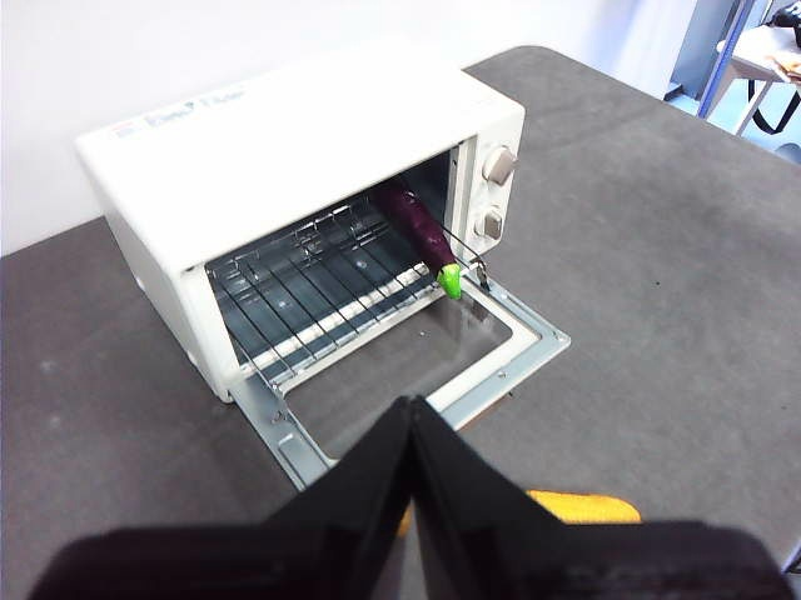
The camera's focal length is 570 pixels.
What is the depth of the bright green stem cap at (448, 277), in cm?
53.5
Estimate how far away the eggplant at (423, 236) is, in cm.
57.0
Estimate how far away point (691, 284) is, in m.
0.678
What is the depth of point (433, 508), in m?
0.091
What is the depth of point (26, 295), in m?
0.647
